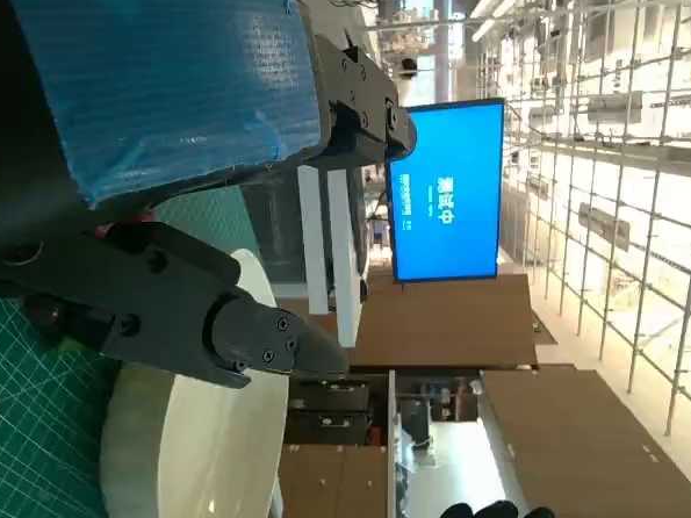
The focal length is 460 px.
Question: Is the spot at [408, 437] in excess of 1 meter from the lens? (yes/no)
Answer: yes

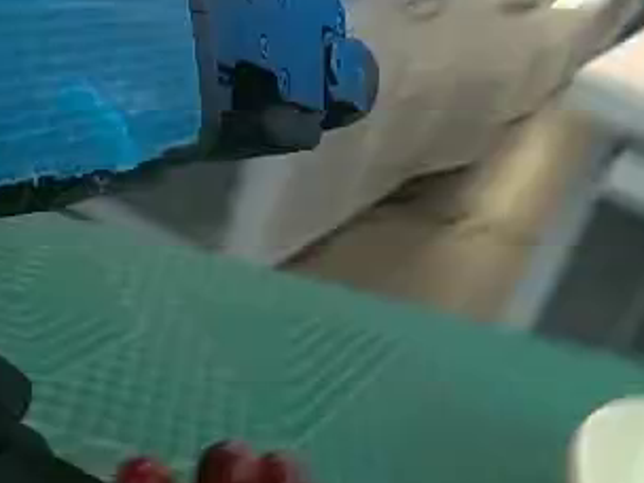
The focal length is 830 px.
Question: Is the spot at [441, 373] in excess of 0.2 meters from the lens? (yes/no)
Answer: yes

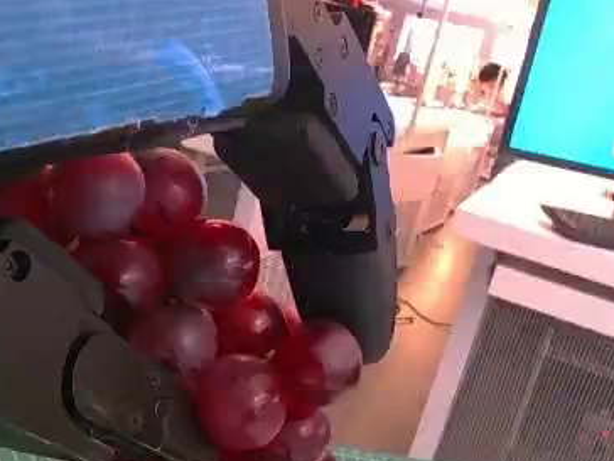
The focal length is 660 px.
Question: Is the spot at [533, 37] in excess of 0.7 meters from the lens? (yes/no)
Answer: yes

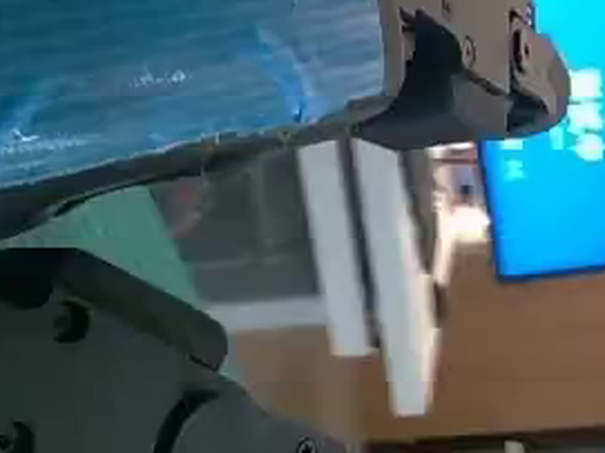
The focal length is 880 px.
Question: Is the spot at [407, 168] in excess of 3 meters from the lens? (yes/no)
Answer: no

